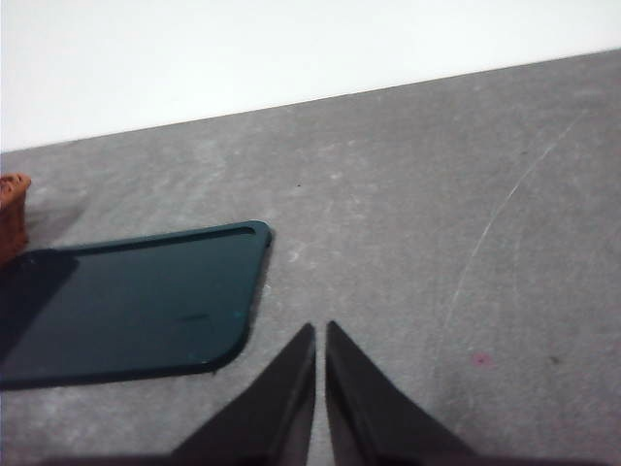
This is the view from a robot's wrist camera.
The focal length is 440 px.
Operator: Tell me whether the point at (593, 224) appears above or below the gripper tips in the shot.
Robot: Above.
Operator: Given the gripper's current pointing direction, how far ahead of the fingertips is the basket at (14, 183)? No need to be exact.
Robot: 0.32m.
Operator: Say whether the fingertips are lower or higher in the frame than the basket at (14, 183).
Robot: Lower.
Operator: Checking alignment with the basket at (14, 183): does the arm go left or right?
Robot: Left.
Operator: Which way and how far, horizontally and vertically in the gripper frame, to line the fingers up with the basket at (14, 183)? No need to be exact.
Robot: Left by 0.31m, down by 0.04m.
